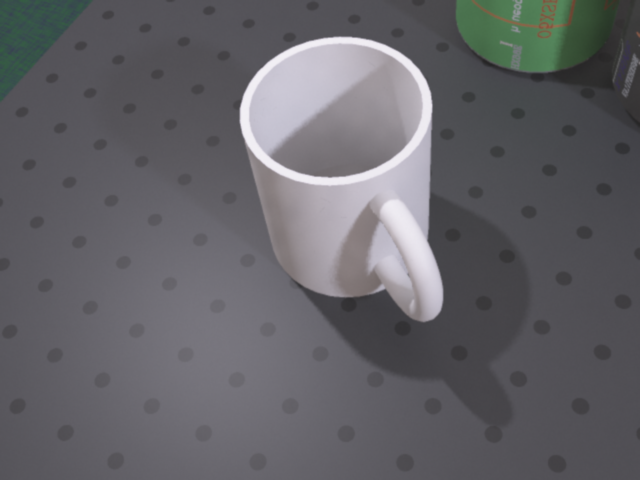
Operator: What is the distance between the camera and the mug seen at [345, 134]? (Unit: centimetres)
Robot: Roughly 36.0 centimeters.
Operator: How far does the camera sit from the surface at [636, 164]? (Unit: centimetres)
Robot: The camera is 36.9 centimeters from the surface at [636, 164].
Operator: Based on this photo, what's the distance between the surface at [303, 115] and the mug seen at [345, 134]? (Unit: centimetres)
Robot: About 2.5 centimeters apart.
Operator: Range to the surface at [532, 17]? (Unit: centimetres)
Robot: Close to 36.8 centimeters.
